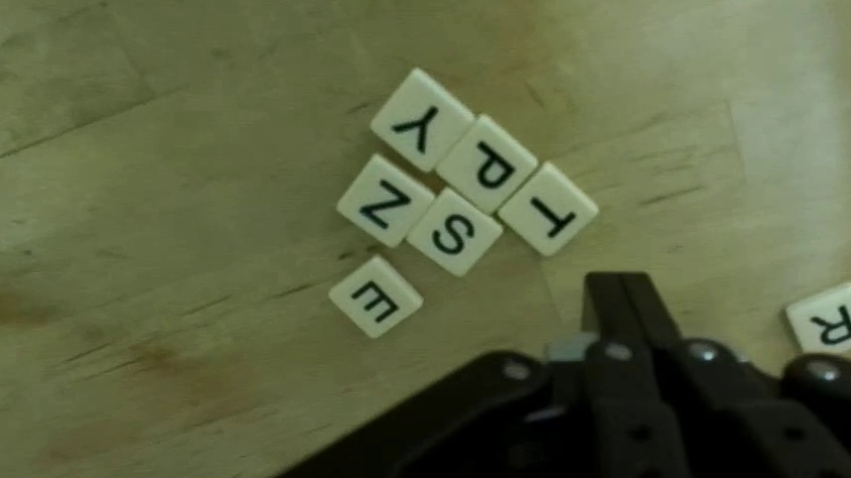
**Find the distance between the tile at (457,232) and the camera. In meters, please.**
0.186 meters

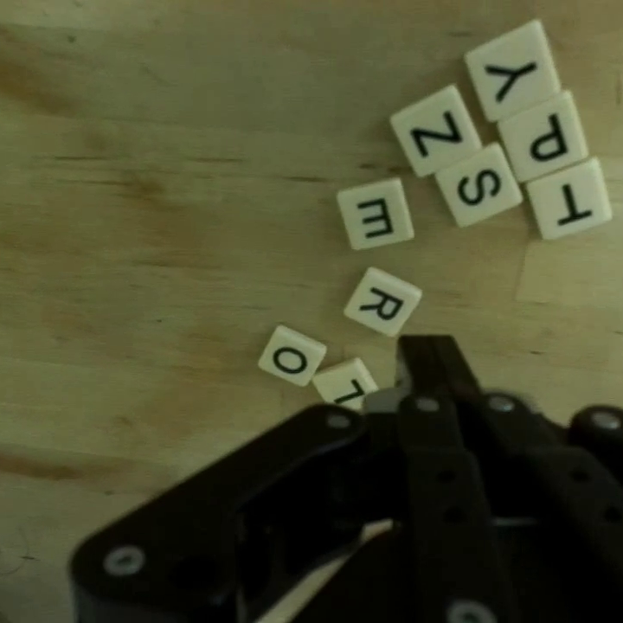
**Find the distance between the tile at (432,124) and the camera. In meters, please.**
0.166 meters

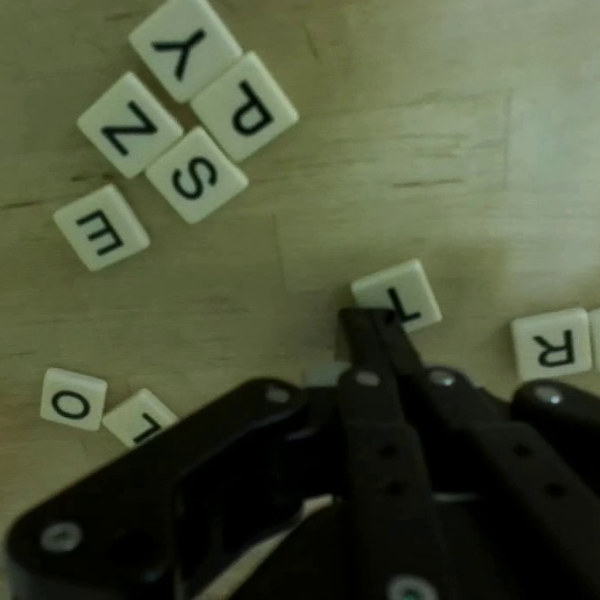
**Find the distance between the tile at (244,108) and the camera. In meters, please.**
0.146 meters

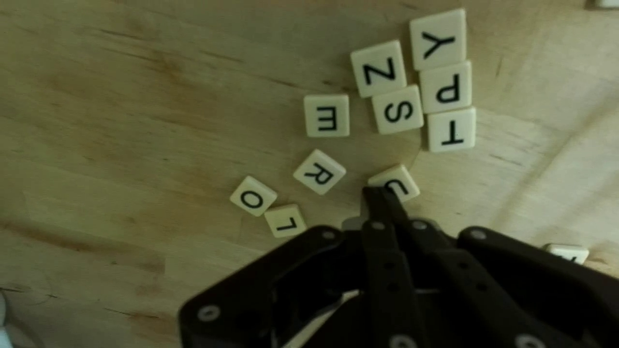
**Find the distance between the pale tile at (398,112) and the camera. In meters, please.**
0.146 meters

